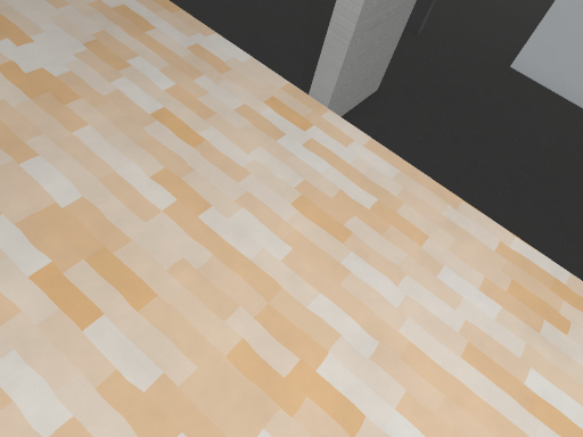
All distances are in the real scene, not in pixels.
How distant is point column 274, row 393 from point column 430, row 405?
Approx. 0.113 meters
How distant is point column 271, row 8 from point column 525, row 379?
Approx. 2.012 meters
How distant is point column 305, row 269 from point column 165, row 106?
Approx. 0.222 meters
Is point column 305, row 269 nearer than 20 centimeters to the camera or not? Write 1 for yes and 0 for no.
0
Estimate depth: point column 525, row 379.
Approx. 0.347 meters
